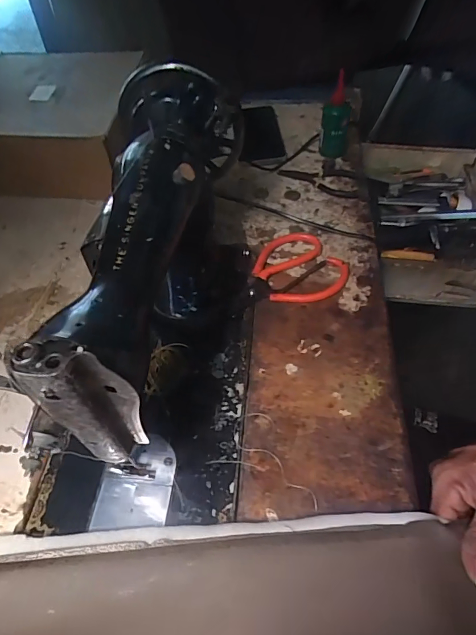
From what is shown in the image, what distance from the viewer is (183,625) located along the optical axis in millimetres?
283

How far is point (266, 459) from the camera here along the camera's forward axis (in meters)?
0.359

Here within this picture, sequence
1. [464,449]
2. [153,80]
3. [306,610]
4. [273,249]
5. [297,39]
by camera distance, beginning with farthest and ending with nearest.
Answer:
[297,39] > [273,249] > [153,80] > [464,449] > [306,610]

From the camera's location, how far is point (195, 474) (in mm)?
355

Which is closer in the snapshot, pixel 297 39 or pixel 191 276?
pixel 191 276

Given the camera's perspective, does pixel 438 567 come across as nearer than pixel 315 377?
Yes

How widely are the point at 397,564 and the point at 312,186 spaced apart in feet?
1.578

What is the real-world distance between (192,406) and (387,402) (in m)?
0.191

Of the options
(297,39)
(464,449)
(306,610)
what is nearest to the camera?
(306,610)

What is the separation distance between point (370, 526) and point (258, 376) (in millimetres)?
166

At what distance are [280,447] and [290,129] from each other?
55.5cm

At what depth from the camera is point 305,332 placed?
44.2 centimetres

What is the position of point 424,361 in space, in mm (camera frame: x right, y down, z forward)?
(602, 141, 1283)

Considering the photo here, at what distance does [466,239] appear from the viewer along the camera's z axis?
645 millimetres

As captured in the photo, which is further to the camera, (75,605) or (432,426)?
(432,426)

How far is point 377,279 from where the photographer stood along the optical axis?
18.87 inches

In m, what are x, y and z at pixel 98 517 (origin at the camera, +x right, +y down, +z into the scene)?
(-0.118, 0.169, 0.336)

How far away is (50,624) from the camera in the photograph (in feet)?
0.939

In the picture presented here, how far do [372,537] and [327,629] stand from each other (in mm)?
70

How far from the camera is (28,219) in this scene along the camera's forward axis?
577 millimetres

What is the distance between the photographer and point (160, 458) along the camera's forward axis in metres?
0.363

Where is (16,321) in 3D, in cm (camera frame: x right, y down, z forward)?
(-25.8, 0.4, 46.3)

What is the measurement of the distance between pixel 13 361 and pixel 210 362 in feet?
0.784
